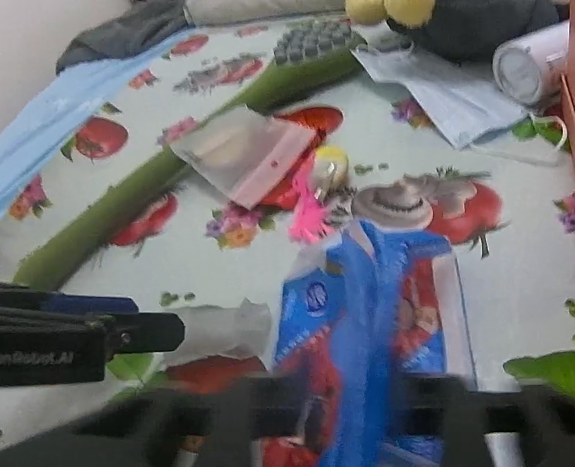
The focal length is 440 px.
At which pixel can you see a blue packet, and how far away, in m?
(367, 301), 0.152 m

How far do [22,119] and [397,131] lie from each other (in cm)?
75.4

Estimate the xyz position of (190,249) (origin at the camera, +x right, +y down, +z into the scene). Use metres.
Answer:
(-0.072, 0.011, 0.315)

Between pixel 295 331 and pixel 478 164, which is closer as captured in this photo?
pixel 295 331

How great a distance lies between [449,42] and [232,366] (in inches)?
13.72

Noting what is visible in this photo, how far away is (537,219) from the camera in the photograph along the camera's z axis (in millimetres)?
243

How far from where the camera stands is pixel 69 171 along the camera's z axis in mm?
422

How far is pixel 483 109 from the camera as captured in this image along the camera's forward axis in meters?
0.34

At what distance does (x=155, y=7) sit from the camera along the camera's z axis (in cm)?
84.4

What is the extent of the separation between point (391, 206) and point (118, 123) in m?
0.36

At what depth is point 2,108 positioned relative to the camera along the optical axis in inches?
47.78

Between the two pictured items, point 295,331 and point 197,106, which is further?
point 197,106

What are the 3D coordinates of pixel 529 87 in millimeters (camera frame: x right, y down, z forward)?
(206, -131, 318)

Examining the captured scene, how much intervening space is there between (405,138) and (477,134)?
5.9 centimetres

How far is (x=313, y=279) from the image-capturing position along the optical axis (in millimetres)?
219

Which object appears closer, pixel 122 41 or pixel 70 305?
pixel 70 305

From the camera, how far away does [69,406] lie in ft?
0.79

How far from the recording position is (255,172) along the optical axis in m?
0.34
